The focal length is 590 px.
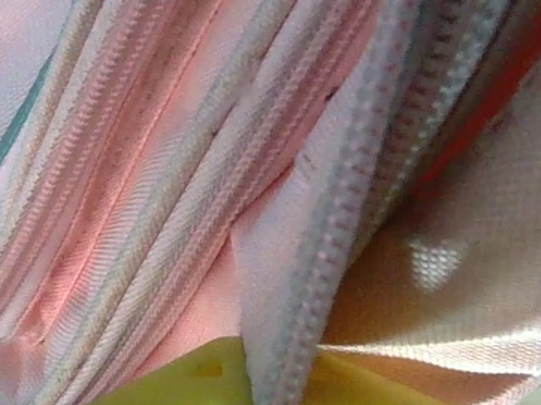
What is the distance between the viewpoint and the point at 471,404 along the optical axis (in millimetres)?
115

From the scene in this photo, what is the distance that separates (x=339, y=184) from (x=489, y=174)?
2.8 cm

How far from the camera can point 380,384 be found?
0.08m

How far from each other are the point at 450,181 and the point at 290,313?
0.106ft

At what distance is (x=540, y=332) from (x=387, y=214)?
0.094 ft

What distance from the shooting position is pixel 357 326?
0.09 metres

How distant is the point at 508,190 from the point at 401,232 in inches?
0.64

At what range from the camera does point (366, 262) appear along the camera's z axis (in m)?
0.09

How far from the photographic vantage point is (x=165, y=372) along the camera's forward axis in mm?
80

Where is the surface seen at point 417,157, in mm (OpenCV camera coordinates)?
(20, -6, 80)

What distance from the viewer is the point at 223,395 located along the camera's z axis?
2.91 inches

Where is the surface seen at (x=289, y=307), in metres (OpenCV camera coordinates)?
(0.002, 0.013, 0.072)

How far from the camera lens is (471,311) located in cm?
8.8

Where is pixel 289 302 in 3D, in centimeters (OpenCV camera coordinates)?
(0.2, 1.2, 7.2)

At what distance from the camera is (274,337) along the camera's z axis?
0.07m

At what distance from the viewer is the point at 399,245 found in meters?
0.09

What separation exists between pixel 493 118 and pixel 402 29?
0.03m

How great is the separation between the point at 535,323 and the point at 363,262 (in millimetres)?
26
